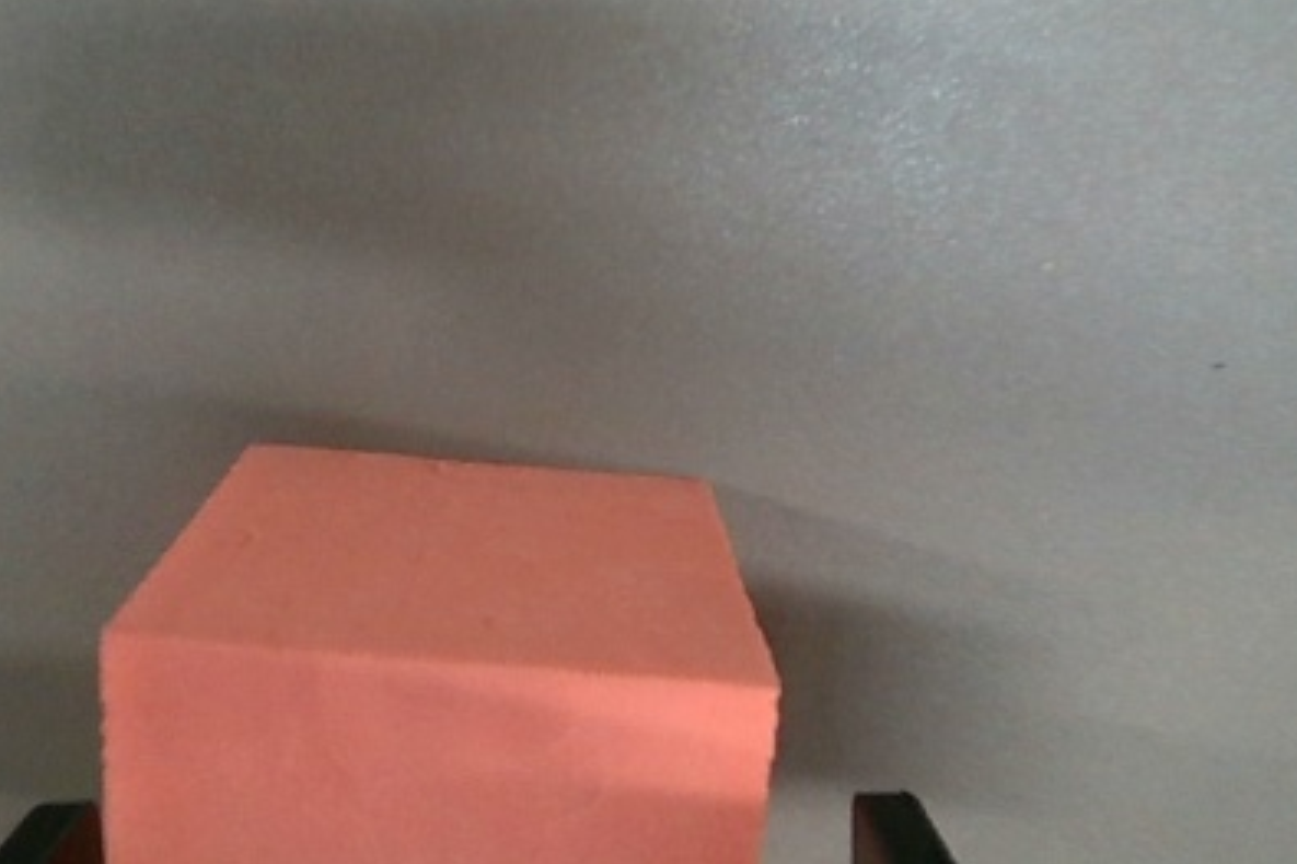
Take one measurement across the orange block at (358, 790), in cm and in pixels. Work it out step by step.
Real span ~ 6.1 cm
Endpoints: (106, 790), (763, 790)
Span in the image = 763 - 106 = 657 px
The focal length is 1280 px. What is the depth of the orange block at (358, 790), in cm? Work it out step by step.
Distance = focal length * real span / span in the image = 1280 * 6.1 / 657 = 11.9 cm
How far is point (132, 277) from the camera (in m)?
0.165
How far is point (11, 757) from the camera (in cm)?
18.0
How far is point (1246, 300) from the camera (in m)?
0.166
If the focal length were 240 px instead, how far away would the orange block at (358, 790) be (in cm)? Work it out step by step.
Distance = focal length * real span / span in the image = 240 * 6.1 / 657 = 2.2 cm
